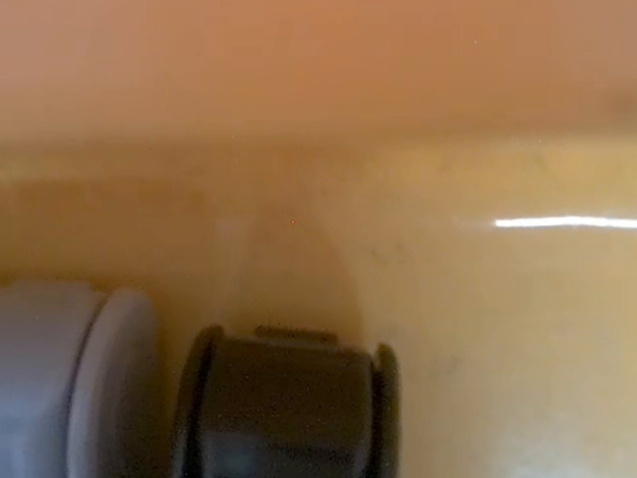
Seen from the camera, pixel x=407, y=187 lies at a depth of 10.1 centimeters.
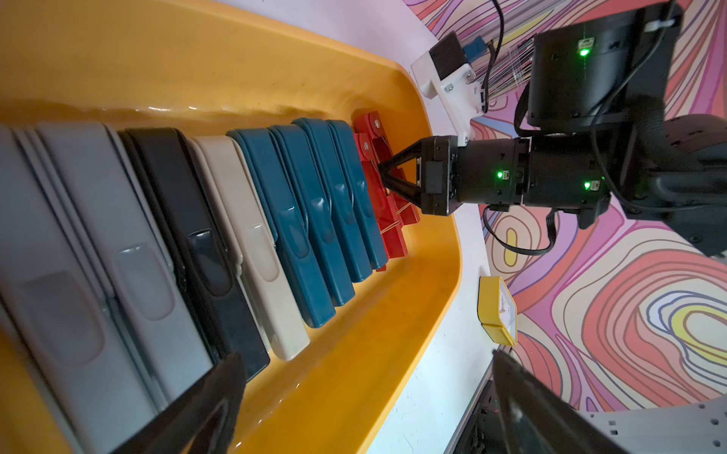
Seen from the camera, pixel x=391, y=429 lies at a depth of 28.5 centimeters.
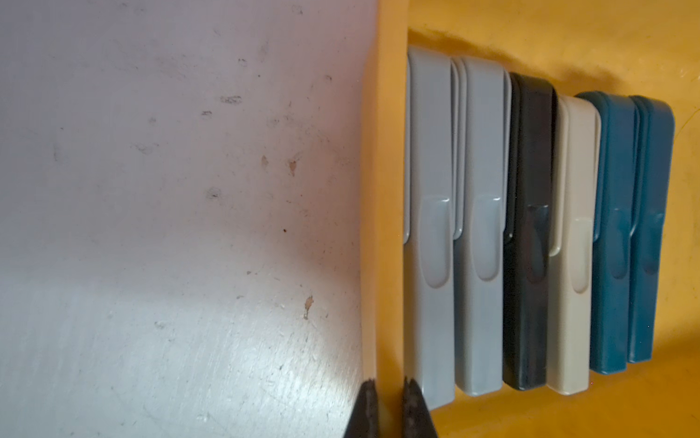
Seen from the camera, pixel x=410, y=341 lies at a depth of 13.2 centimeters.
